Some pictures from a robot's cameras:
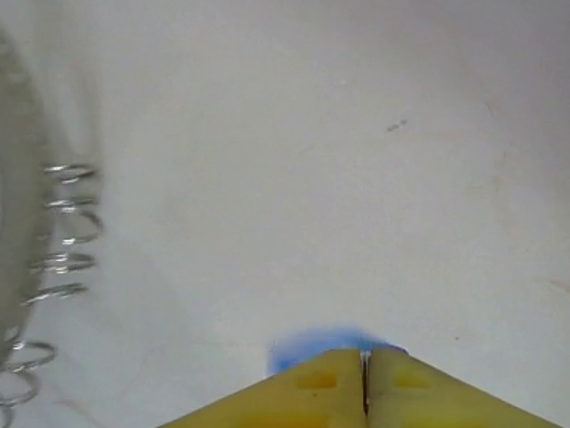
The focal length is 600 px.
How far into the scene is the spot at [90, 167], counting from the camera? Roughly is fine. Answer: ~24 cm.
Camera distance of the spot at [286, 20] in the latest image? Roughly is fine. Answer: ~22 cm.
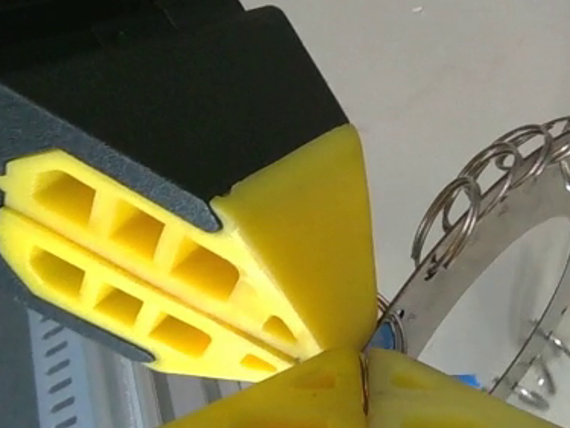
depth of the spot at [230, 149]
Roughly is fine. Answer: ~9 cm.
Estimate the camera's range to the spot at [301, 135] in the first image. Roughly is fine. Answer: ~22 cm.
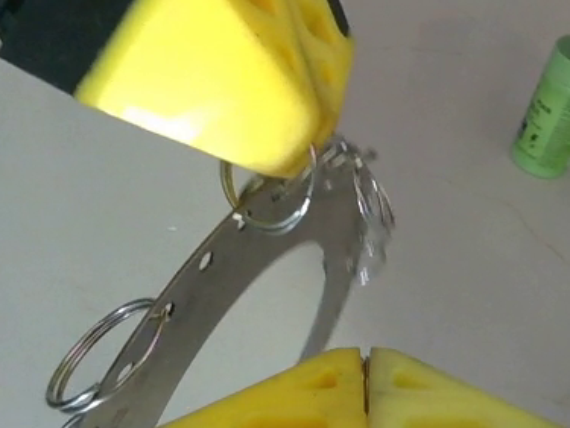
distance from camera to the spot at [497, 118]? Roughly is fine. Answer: ~52 cm.
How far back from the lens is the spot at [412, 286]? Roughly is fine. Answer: ~39 cm.
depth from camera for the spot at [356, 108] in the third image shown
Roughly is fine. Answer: ~51 cm.
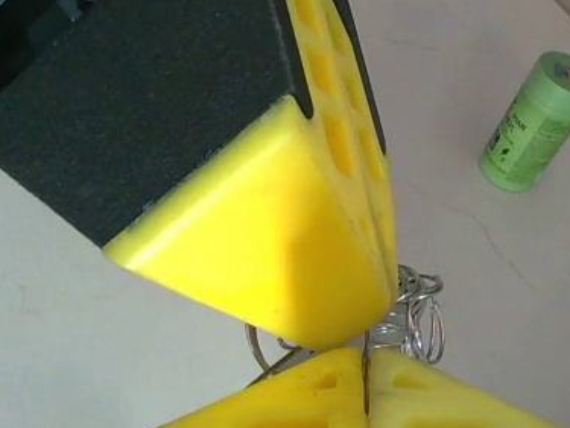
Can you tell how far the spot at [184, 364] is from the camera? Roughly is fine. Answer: ~34 cm.
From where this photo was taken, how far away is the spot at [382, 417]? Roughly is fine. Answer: ~7 cm.
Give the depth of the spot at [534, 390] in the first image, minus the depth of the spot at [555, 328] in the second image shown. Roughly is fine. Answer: -4 cm.
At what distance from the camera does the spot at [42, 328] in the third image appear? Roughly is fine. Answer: ~36 cm.
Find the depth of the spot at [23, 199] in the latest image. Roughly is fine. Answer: ~39 cm.
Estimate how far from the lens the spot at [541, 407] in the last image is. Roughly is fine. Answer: ~36 cm.
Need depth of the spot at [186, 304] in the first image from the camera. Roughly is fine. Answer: ~23 cm.
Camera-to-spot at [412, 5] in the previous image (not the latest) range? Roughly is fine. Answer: ~65 cm.
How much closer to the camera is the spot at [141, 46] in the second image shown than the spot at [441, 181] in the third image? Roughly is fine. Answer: 36 cm.
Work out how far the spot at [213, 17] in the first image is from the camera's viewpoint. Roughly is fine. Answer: ~23 cm.
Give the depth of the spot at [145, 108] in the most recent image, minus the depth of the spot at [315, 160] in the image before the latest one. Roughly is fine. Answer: -2 cm.
